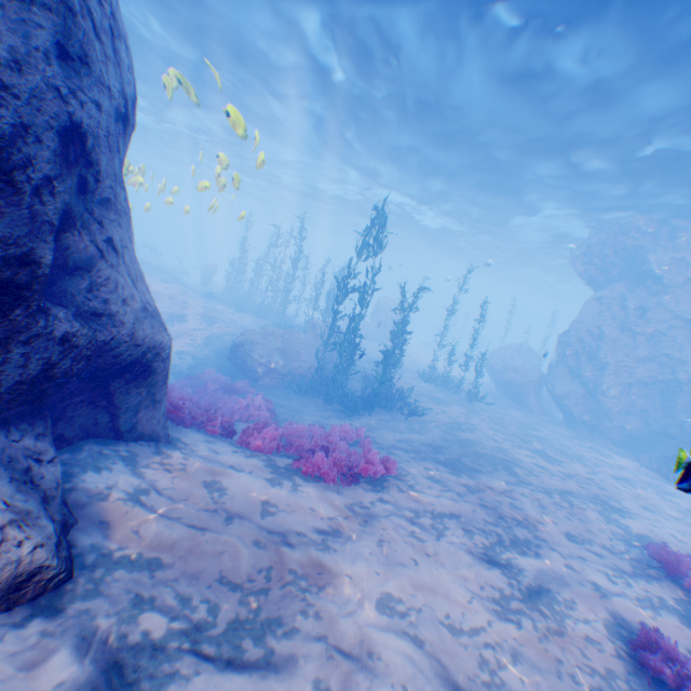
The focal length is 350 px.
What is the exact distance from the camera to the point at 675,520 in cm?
1012

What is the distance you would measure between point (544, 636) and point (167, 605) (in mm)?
4667

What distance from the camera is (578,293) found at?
46.0 metres

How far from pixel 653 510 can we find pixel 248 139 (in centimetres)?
3116

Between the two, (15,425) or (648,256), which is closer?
(15,425)

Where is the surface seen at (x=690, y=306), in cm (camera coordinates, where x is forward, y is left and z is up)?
(1750, -1747, 200)

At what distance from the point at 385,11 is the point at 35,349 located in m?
14.2

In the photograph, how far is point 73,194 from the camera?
4086 millimetres

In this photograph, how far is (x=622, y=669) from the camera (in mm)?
4363

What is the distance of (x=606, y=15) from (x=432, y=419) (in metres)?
13.5

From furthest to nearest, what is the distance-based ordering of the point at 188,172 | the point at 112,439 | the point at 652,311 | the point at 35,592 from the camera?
the point at 188,172 > the point at 652,311 > the point at 112,439 > the point at 35,592

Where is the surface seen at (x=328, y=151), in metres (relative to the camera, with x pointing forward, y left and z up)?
(24.19, 1.17, 13.57)

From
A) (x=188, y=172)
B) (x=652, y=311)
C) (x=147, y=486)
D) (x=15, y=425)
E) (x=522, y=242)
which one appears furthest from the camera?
(x=188, y=172)

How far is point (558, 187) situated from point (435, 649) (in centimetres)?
2268

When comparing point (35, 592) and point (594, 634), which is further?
point (594, 634)

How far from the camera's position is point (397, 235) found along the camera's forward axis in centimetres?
4438

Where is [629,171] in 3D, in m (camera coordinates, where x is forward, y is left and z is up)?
(15.97, -13.15, 8.06)

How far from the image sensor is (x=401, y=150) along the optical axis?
20.8 meters

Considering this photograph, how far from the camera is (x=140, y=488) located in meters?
4.64

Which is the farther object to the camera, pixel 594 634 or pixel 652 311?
pixel 652 311

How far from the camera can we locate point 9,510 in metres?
2.89

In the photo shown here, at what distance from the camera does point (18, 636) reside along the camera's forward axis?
272cm

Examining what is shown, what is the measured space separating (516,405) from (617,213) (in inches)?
505
